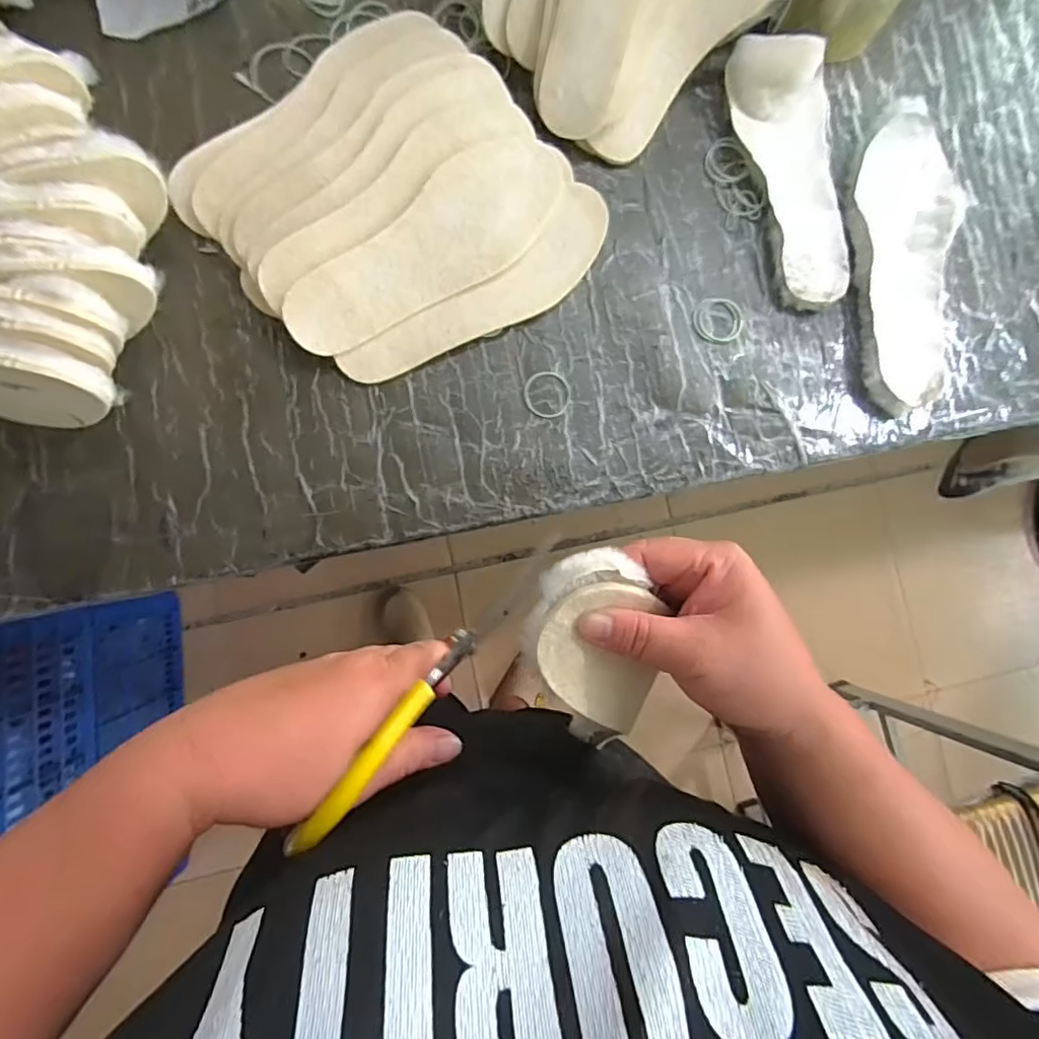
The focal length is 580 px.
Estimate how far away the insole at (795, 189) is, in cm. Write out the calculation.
Edge pixels: (770, 34), (802, 310)
Actual span across the line of sight ≈ 25.4 cm
Apparent span = √((802 − 770)² + (310 − 34)²) = 278 px
Depth = focal length × actual span / apparent span = 580 × 25.4 / 278 = 53.0 cm
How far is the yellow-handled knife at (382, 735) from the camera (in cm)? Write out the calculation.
Edge pixels: (475, 635), (293, 855)
Actual span across the line of sight ≈ 12.7 cm
Apparent span = √((475 − 293)² + (855 − 635)²) = 286 px
Depth = focal length × actual span / apparent span = 580 × 12.7 / 286 = 25.8 cm
